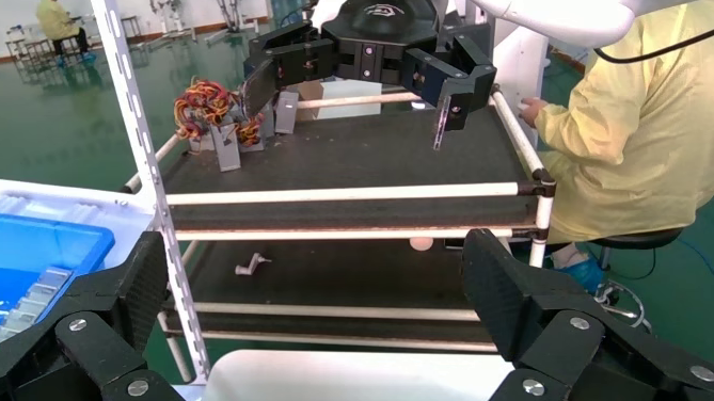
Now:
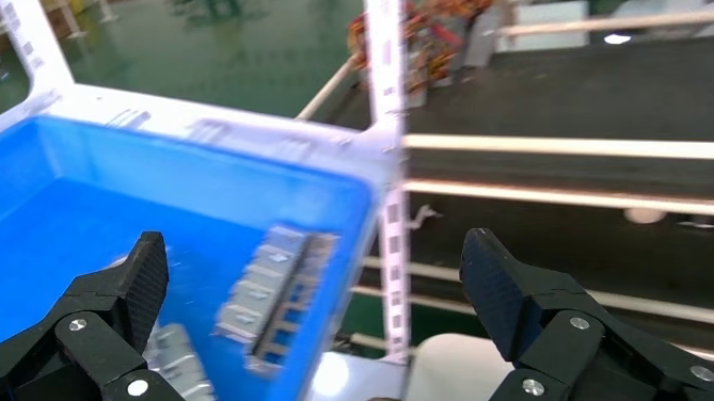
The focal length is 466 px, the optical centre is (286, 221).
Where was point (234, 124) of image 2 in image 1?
[32, 194]
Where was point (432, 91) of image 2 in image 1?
[246, 155]
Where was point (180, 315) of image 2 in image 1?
out of view
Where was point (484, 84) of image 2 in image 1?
[289, 148]
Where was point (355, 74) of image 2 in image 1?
[185, 142]
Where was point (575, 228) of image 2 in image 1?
[376, 260]
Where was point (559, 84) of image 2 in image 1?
[344, 146]
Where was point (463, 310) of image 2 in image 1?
[290, 339]
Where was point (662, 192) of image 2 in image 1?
[403, 224]
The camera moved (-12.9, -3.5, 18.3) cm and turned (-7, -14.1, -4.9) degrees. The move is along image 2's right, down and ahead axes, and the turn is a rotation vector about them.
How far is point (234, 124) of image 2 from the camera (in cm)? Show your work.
In image 1: (32, 194)
Lens distortion: small
Without the rotation = (32, 194) rotated by (7, 14.1, 4.9) degrees = (168, 126)
Disparity in x = 168 − 234 = -66 px
Pixels from centre = 168 − 286 = -118 px
Depth = (focal length × move right − pixels from centre × move ahead) / disparity = (466 × (-12.9) − (-118) × 18.3) / (-66) = (-6011.4 − (-2159.4)) / (-66) = -3852 / (-66) = 58.4 cm
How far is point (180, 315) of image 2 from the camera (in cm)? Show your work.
In image 1: out of view, so can't triangulate
Depth ≈ 35.4 cm
